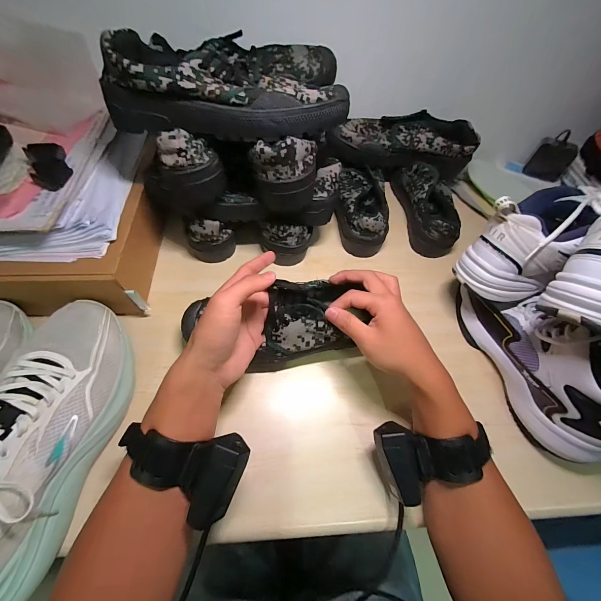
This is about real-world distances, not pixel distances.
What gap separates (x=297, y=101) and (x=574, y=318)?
1.080ft

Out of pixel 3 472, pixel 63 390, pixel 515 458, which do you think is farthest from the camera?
pixel 515 458

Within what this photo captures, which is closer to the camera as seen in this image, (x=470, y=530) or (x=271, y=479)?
(x=470, y=530)

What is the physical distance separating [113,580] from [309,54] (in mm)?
623

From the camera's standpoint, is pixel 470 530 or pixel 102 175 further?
pixel 102 175

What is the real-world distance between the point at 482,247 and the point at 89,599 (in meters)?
0.487

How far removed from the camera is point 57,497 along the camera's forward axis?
0.257m

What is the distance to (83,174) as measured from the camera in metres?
0.357

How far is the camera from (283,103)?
29.2 centimetres

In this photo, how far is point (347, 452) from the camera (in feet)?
1.077

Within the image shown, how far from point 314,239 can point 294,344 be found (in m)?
0.220

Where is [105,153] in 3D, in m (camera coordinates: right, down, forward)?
(-0.269, -0.202, 0.392)

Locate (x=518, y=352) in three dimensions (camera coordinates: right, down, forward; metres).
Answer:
(0.263, 0.063, 0.345)

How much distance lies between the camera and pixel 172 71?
27.0 cm

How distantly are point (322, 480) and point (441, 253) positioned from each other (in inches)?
15.13

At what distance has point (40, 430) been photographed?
25.3 centimetres

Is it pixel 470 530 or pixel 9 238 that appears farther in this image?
pixel 9 238

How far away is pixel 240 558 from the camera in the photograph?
1.456ft

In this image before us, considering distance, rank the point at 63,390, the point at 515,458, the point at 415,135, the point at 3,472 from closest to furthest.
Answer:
1. the point at 3,472
2. the point at 63,390
3. the point at 515,458
4. the point at 415,135

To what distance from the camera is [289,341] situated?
332 millimetres

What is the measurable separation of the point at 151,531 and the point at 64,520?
0.106 meters

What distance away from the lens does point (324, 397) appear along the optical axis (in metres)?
0.359

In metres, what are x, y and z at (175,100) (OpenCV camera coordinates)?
(-0.123, -0.196, 0.279)
